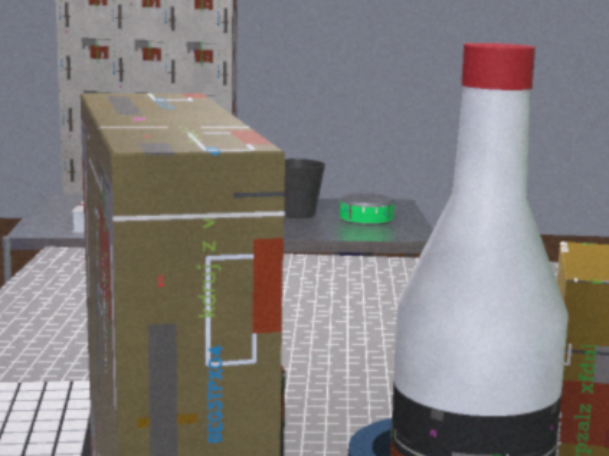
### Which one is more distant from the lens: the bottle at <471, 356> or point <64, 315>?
Point <64, 315>.

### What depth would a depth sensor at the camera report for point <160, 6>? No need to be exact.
About 2.44 m.

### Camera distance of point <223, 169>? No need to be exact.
About 0.37 m.

